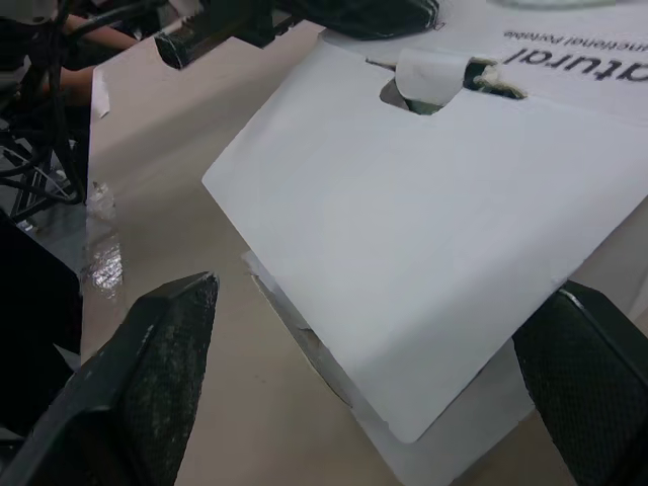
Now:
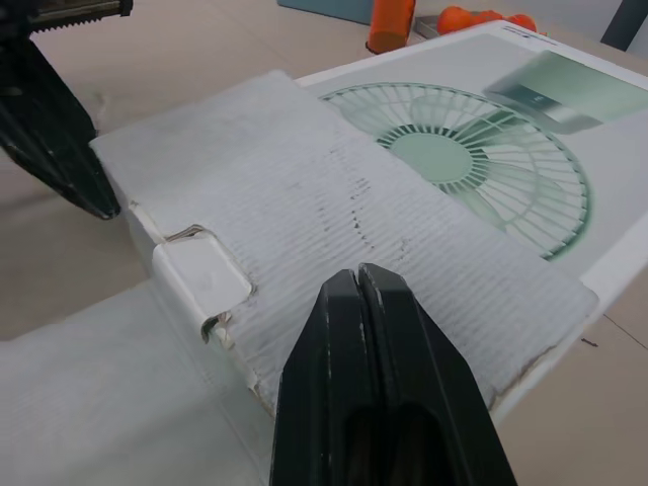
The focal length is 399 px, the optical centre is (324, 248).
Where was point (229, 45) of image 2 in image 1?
out of view
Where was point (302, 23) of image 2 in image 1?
out of view
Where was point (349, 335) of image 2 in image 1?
on the gripper
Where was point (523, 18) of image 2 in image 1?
out of view
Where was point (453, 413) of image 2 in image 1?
on the gripper
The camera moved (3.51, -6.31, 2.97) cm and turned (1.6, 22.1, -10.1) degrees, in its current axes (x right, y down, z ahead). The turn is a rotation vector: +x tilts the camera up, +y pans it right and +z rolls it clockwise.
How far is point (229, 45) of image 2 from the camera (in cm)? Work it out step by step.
In image 1: out of view, so can't triangulate
Estimated depth ≈ 39.1 cm
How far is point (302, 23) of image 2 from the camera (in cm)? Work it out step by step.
In image 1: out of view, so can't triangulate
Estimated depth ≈ 44.2 cm
